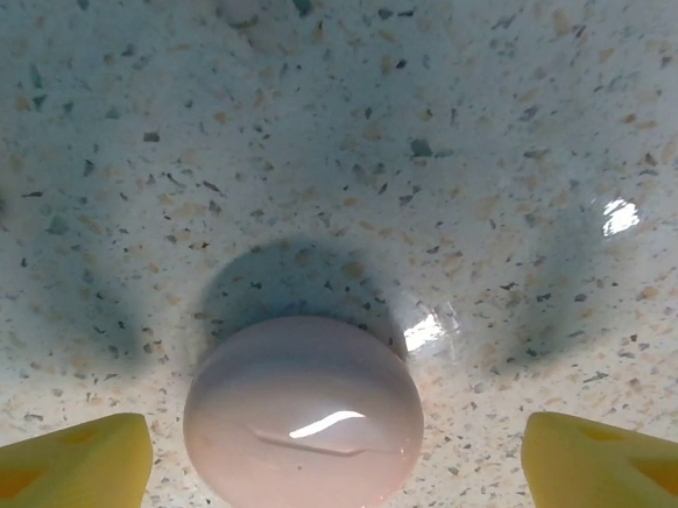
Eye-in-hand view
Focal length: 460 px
How much is the distance from pixel (543, 227) to the pale case at (305, 418)? Report lengths in cm. A rough figure will do.

Approximately 6 centimeters.

From where this photo was taken, how far away is pixel (657, 242)? Report lengths in cm. A rough figure will do.

Approximately 9 centimeters.

How much distance separates the camera from the pale case at (305, 418)? Report lengths in cm. A rough figure will do.

Approximately 8 centimeters.

